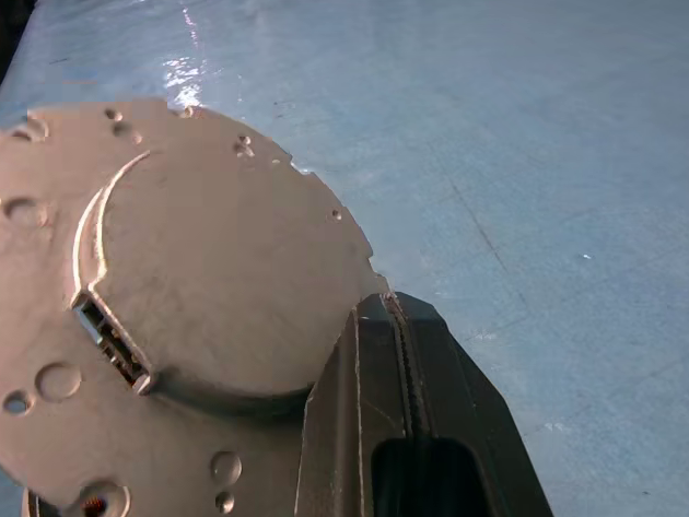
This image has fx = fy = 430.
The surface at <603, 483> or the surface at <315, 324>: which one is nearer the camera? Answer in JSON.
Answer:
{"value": "surface at <315, 324>"}
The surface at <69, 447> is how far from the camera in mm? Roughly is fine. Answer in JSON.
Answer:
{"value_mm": 64}
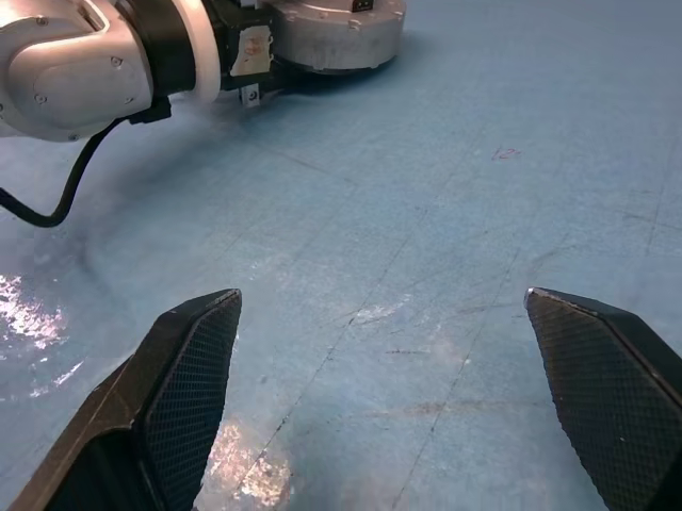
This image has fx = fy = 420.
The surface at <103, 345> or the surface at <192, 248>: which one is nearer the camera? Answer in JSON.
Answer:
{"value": "surface at <103, 345>"}
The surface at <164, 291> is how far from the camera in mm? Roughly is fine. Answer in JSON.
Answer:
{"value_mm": 175}
